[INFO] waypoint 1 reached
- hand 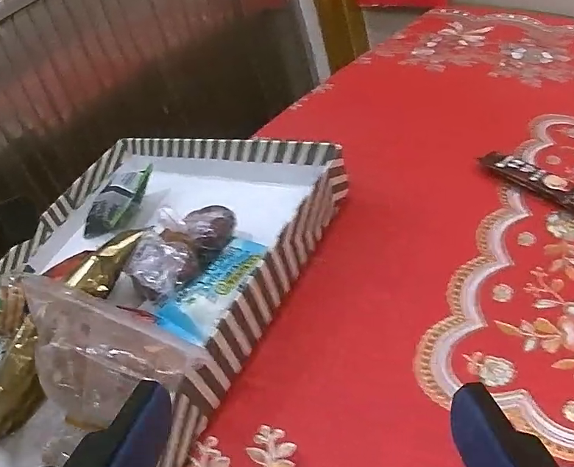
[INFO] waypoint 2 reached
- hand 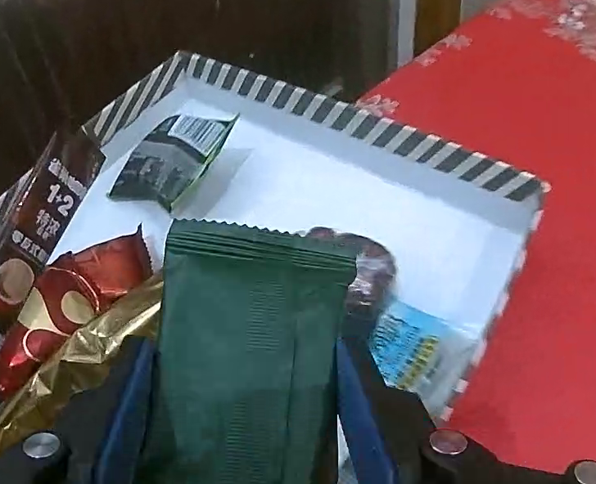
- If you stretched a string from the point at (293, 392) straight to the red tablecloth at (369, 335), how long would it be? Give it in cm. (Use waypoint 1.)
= 5
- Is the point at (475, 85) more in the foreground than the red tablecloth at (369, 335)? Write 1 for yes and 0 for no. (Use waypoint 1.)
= 0
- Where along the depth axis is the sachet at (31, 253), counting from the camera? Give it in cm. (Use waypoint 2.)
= 15
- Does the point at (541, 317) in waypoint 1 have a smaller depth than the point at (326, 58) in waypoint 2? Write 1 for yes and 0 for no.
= 1
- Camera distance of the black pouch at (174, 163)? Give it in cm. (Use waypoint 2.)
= 24
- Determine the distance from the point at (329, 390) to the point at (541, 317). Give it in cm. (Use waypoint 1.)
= 12
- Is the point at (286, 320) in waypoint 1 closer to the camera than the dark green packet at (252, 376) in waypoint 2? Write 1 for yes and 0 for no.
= 0
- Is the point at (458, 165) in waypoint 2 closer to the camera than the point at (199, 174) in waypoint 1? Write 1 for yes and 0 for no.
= 1
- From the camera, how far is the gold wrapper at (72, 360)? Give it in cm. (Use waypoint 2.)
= 16
